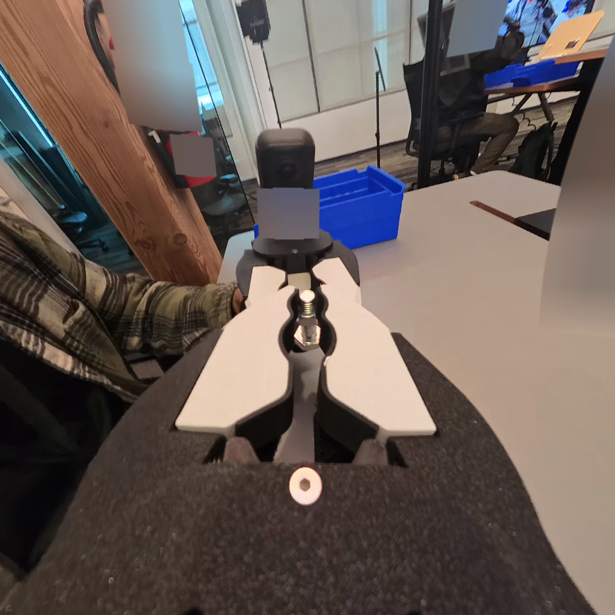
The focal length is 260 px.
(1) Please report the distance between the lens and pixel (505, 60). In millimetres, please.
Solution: 1661 mm
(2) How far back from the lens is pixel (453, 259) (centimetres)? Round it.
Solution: 43 cm
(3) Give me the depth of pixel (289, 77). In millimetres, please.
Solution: 4004 mm
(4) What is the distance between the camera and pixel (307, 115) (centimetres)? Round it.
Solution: 432 cm
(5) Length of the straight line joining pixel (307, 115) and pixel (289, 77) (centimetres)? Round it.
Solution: 55 cm
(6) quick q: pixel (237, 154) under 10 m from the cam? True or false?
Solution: true
